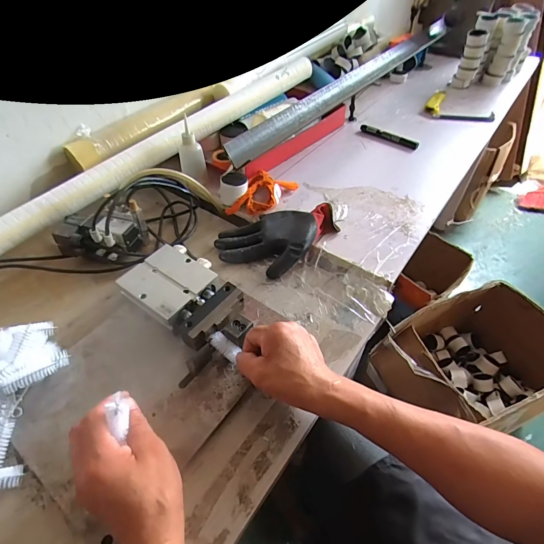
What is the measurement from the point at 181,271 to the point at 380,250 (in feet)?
1.047

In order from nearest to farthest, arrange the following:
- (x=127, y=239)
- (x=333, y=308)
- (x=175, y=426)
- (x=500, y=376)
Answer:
1. (x=175, y=426)
2. (x=333, y=308)
3. (x=127, y=239)
4. (x=500, y=376)

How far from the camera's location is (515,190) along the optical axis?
79.41 inches

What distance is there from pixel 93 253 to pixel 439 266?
3.752ft

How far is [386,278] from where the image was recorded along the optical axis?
0.525 m

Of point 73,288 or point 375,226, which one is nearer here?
point 73,288

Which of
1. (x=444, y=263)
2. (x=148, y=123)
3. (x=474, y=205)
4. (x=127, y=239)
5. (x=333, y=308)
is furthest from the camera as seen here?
(x=474, y=205)

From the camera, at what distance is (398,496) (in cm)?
45.1

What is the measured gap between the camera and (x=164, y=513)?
0.957 ft

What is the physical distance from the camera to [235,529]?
334mm

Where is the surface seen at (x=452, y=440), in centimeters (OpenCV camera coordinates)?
(16.8, 15.6, 32.0)

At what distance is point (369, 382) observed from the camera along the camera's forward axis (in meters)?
1.041

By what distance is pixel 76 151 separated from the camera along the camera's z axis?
2.067 ft

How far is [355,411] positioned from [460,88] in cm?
109.7

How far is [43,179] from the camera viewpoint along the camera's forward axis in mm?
642

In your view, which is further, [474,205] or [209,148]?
[474,205]

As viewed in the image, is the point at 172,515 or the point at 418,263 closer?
the point at 172,515

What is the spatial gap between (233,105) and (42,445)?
690 millimetres

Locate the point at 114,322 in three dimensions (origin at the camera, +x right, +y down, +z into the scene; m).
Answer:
(-0.225, 0.072, 0.493)

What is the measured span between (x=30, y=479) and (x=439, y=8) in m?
1.634

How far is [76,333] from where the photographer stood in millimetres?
494

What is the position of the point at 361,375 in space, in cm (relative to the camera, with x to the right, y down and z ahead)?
(27.5, 31.8, 105.6)

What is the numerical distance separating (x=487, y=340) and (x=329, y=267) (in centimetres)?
94.2
